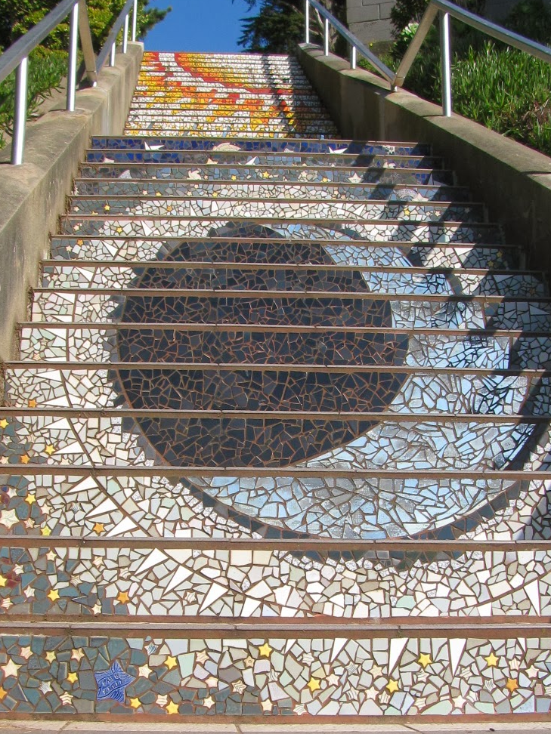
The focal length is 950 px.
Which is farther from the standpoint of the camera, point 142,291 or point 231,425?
point 142,291

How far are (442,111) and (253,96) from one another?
4465mm

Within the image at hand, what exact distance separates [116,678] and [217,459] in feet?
3.04

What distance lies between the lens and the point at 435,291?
4.36 metres

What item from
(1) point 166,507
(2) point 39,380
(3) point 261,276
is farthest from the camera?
(3) point 261,276

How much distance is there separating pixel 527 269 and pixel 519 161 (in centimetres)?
79

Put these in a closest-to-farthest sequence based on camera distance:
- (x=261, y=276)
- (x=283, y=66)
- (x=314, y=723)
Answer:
(x=314, y=723) < (x=261, y=276) < (x=283, y=66)

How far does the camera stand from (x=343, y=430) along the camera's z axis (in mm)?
3253

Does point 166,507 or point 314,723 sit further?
point 166,507

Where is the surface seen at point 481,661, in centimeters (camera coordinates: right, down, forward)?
(54, 78, 250)

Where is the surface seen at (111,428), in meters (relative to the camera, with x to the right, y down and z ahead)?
(-0.56, 0.21, 3.22)

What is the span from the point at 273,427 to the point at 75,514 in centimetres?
75

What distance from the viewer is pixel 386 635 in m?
2.49

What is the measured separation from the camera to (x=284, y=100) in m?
10.6

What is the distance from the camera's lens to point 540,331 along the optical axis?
397 centimetres

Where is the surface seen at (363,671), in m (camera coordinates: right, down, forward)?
(0.23, 0.80, 2.46)

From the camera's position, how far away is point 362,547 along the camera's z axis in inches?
109

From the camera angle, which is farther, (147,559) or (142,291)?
(142,291)

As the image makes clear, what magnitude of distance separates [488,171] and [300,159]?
1290 mm

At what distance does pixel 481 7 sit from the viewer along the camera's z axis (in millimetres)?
13790

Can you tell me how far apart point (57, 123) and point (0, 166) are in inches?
55.6

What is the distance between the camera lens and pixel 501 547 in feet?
9.28

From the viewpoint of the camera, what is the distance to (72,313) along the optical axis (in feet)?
12.9
